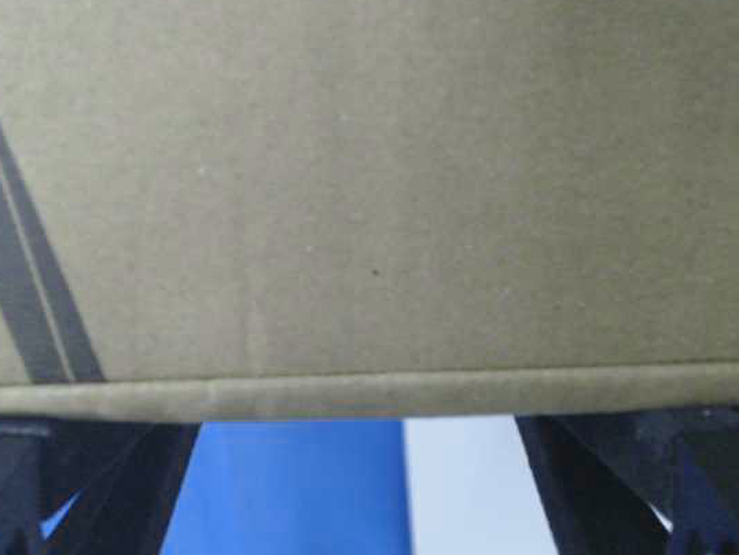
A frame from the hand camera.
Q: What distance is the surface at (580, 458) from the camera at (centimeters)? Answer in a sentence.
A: The distance from the camera to the surface at (580, 458) is 13.1 cm.
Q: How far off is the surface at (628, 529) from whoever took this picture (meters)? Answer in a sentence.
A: From the viewpoint of this photo, the surface at (628, 529) is 0.118 m away.
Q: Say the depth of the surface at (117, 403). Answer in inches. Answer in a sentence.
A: Looking through the camera, the surface at (117, 403) is about 3.8 in away.
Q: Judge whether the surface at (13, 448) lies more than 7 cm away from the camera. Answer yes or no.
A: yes
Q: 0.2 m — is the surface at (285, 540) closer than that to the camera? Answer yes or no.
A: no
